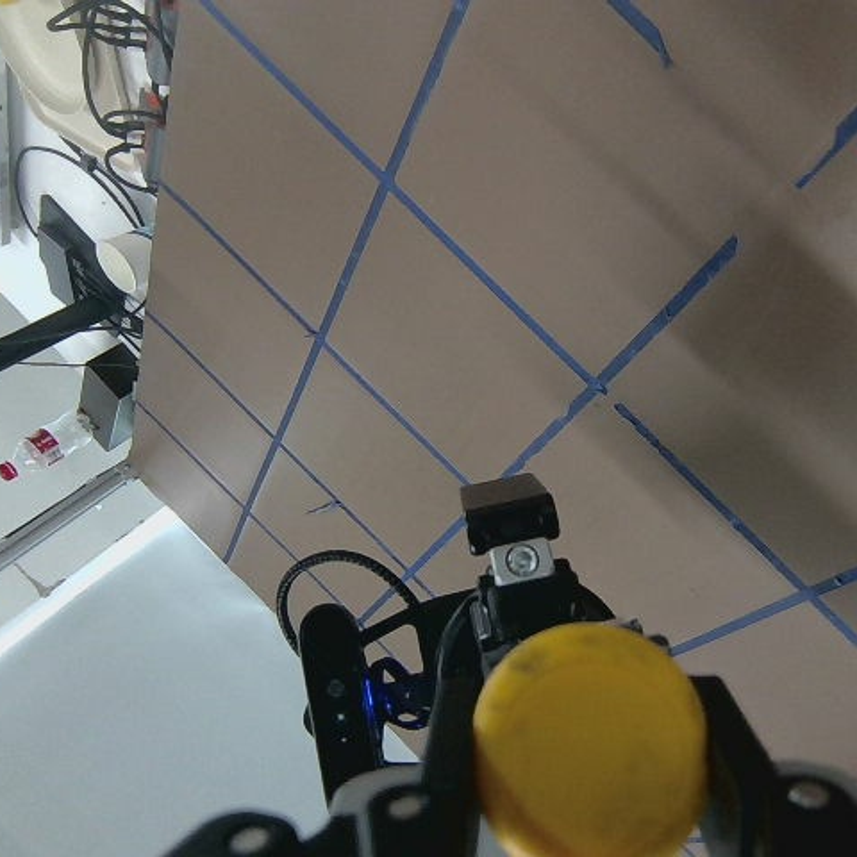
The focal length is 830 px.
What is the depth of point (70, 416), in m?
1.466
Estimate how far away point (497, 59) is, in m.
0.554
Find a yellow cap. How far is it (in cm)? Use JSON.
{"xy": [590, 723], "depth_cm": 13.1}
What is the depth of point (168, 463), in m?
1.316
